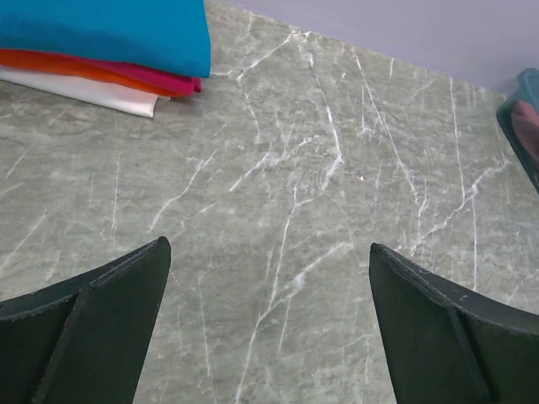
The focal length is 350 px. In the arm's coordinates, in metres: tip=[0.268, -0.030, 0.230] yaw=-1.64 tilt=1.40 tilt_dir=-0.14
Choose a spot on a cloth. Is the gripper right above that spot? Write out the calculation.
Cloth: at (109, 95)
Where the gripper would land: (190, 330)
Gap right in the picture ~ -0.127 m
Gap up in the picture ~ 0.241 m
Picture right, in the arm's axes = (cos(yaw), sin(yaw)) = (cos(-1.64), sin(-1.64)) = (-0.069, -0.998)
Picture up, in the arm's axes = (-sin(yaw), cos(yaw)) = (0.998, -0.069)
Move = gap right * picture right + gap up * picture up = -0.127 * (-0.069, -0.998) + 0.241 * (0.998, -0.069) = (0.249, 0.110) m
Target = tip + move = (0.268, -0.030) + (0.249, 0.110) = (0.517, 0.080) m
Distance to move = sqrt(0.249**2 + 0.110**2) = 0.272 m
Lined up (within 0.02 m)? 0.272 >= 0.02, so no
